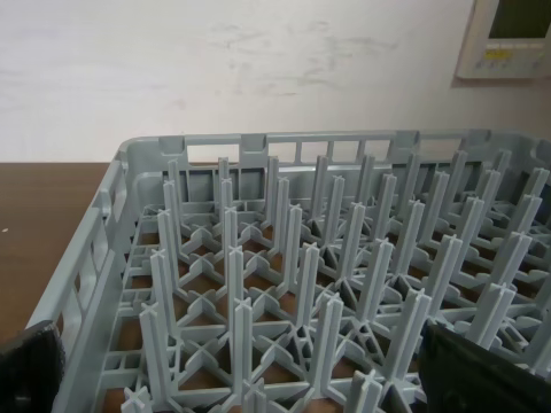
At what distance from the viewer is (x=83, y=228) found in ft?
0.83

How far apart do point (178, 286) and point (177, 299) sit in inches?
0.54

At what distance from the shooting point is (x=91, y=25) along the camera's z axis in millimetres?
499

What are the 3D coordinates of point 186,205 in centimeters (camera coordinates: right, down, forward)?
(-10.8, 0.0, 44.4)

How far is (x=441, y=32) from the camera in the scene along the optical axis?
1.835 feet

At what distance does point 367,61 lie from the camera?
568mm

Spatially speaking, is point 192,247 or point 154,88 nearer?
point 192,247

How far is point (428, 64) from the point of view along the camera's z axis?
580mm

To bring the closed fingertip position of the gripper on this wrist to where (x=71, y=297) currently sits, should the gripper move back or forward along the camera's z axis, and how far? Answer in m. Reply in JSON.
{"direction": "forward", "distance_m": 0.123}

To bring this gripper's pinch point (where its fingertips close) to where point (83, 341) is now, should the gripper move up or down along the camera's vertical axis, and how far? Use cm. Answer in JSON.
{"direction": "down", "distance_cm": 4.8}

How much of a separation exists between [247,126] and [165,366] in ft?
1.43

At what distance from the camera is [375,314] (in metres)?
0.32

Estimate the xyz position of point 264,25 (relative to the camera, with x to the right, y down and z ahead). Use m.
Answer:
(-0.016, -0.256, 0.526)

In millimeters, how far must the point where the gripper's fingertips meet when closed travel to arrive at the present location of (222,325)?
208

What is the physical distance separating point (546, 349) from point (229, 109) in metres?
0.47

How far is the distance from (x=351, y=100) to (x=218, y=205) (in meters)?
0.29

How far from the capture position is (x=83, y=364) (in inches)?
8.38

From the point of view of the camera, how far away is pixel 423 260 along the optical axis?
394 mm

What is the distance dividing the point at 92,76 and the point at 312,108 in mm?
340

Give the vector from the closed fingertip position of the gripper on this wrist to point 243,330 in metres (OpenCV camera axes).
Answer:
(-0.010, 0.040, 0.128)

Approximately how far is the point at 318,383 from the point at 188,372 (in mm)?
89

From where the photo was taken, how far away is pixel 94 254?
266 millimetres

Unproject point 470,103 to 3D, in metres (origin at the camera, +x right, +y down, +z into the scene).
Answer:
(0.306, -0.163, 0.620)

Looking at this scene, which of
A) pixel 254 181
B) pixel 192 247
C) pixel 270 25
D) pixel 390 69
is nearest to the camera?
pixel 192 247

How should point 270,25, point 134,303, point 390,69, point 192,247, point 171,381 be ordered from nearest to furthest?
point 171,381 < point 134,303 < point 192,247 < point 270,25 < point 390,69

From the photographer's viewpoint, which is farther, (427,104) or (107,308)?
(427,104)

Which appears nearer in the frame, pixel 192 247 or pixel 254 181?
pixel 192 247
